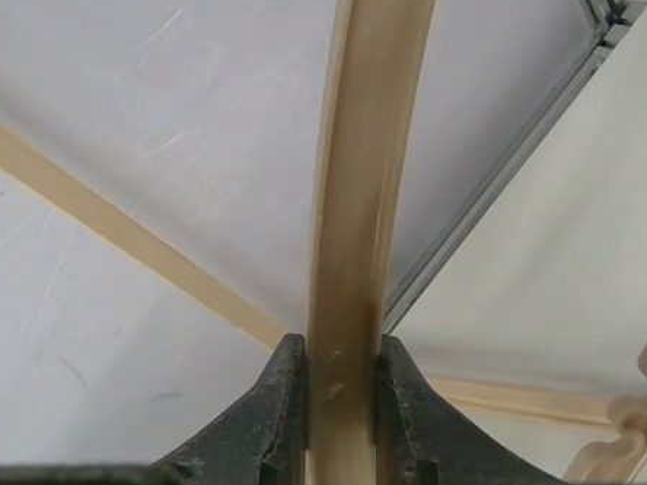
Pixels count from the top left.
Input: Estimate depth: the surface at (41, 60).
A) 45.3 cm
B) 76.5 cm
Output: A
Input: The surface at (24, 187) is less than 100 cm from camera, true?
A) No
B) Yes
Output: B
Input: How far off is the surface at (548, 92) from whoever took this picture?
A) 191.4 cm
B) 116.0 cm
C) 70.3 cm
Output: C
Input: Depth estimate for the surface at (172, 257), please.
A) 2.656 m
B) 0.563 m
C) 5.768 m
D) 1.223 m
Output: B
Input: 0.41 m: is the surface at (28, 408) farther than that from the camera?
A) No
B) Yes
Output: B
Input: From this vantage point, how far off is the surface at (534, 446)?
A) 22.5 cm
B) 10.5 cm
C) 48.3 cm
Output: C
